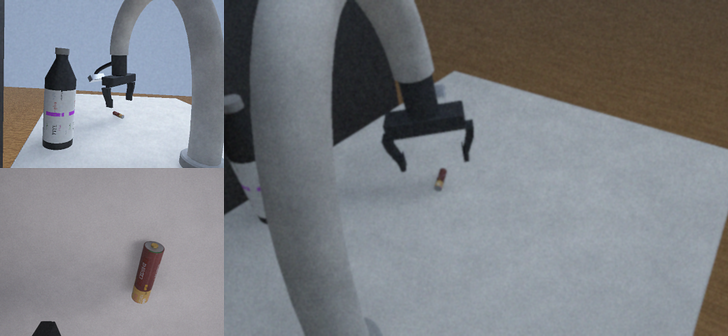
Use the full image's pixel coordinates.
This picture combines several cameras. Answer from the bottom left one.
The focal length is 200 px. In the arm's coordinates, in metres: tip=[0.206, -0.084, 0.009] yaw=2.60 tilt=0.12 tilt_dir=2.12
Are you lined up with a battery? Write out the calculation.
Battery: pixel (147, 271)
Where the gripper would land: (139, 286)
Gap right in the picture ≈ 0.005 m
Gap up in the picture ≈ 0.016 m
Picture right, in the arm's axes = (cos(yaw), sin(yaw)) = (cos(2.60), sin(2.60)) = (-0.857, 0.516)
Picture up, in the arm's axes = (-sin(yaw), cos(yaw)) = (-0.516, -0.857)
Move = gap right × picture right + gap up × picture up = 0.005 × (-0.857, 0.516) + 0.016 × (-0.516, -0.857) = (-0.013, -0.011) m
Target = tip + move = (0.206, -0.084) + (-0.013, -0.011) = (0.193, -0.095) m
Distance to move = √((-0.013)² + (-0.011)²) = 0.017 m
Lined up (within 0.02 m)? 0.017 < 0.02, so yes
